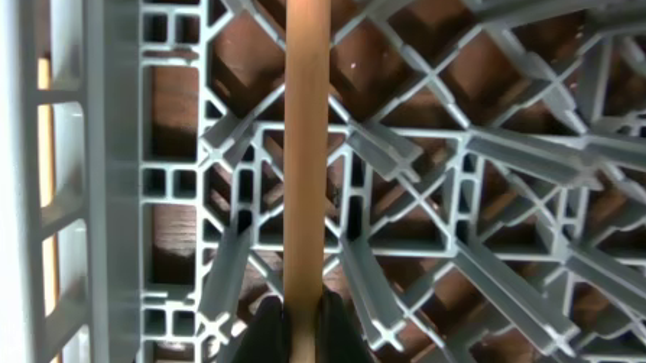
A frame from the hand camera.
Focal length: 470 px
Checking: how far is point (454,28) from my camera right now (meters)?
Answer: Its depth is about 0.213 m.
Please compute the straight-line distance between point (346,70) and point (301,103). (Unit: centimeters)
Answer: Just about 14.0 cm.
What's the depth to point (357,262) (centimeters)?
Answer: I'd say 19.2 cm.
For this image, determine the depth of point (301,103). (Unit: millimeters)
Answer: Depth: 79 mm.
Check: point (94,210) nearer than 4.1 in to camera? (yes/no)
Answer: No.
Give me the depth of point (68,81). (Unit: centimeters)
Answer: Looks like 14.6 cm.
